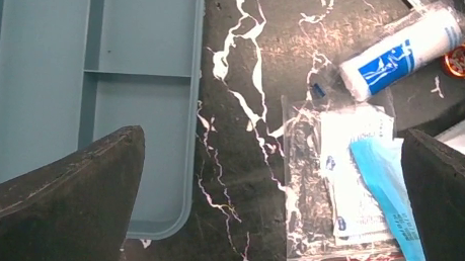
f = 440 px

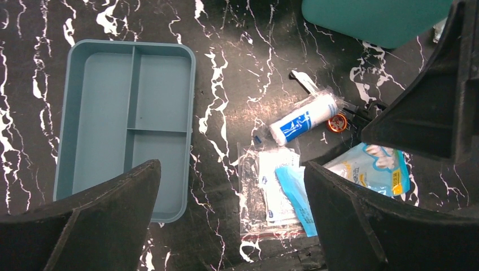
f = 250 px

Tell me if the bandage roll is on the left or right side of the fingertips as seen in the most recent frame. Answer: right
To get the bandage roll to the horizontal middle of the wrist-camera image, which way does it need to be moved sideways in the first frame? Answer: left
